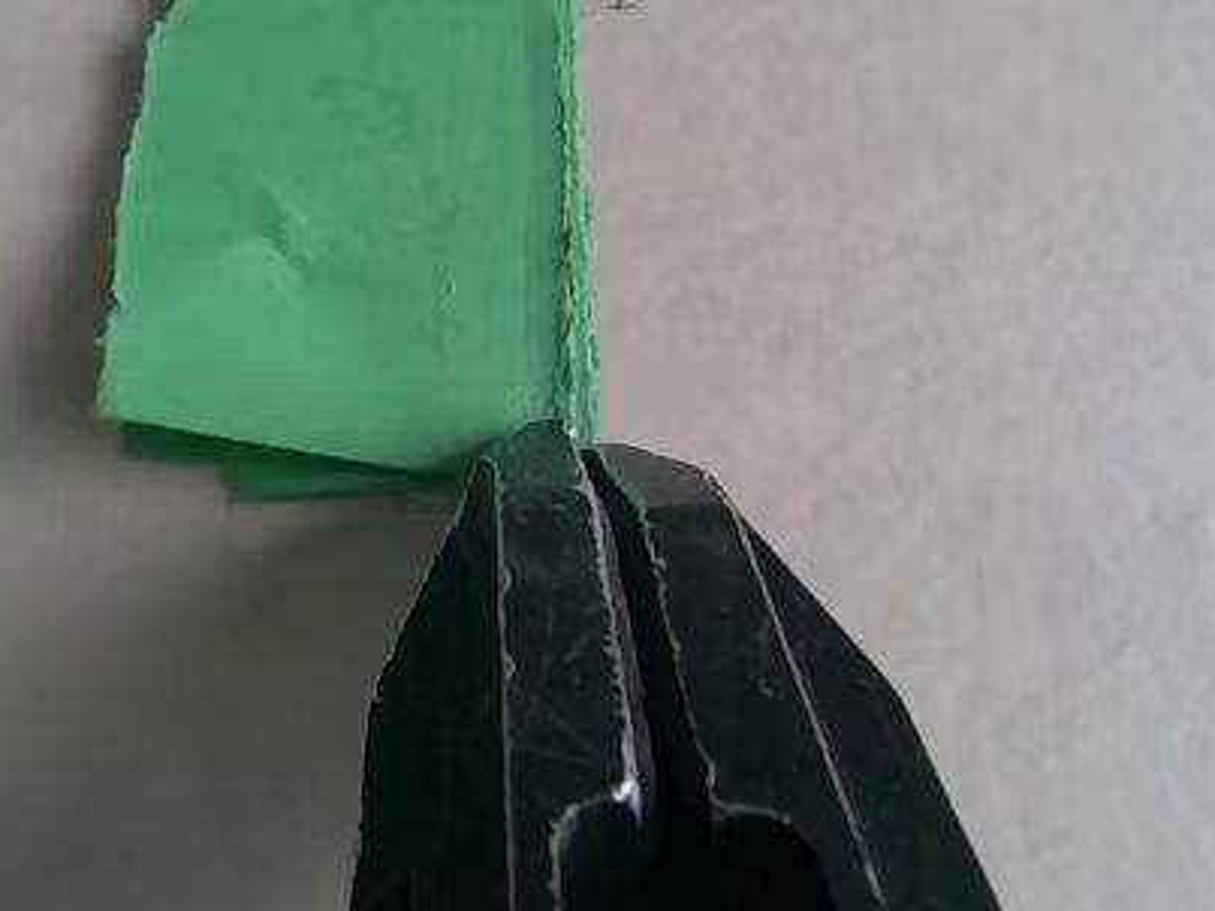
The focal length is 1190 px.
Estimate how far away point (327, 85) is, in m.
0.115
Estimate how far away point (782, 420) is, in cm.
11.1
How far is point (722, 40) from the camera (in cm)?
12.3
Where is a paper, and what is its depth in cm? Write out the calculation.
Position in the image: (354, 279)
Edge pixels: (152, 43), (574, 43)
Size in pixels = 574 - 152 = 422 px
Physical size: about 4.2 cm
Distance from the camera = focal length * physical size / size in pixels = 1190 * 4.2 / 422 = 11.8 cm
